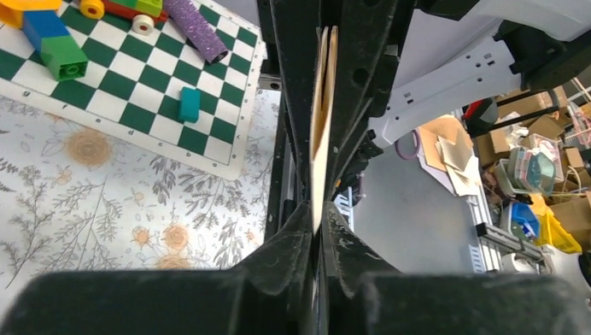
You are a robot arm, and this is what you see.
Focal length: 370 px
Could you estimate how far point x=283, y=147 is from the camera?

~60.8 cm

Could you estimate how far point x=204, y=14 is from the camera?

~64.3 cm

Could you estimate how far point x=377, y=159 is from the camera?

~73.2 cm

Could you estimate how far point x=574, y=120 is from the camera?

~327.4 cm

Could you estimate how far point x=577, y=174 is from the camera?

~291.5 cm

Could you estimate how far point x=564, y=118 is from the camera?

~314.9 cm

